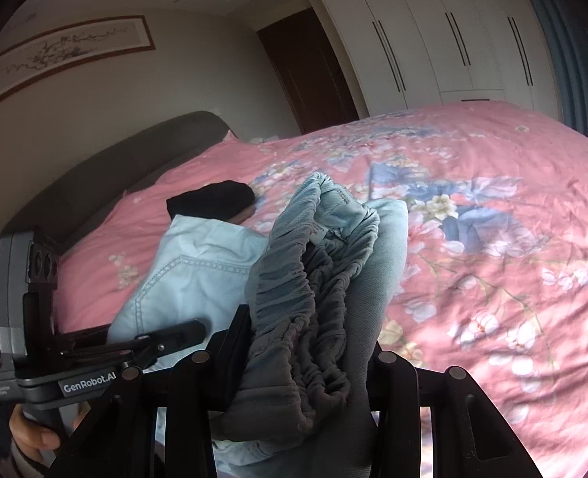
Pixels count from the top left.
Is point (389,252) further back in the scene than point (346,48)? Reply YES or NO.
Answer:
NO
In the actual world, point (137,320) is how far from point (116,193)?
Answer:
110.6 centimeters
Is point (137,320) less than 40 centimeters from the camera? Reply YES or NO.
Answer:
YES
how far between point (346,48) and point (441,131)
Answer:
183.6 centimeters
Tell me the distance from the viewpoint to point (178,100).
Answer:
156.4 centimeters
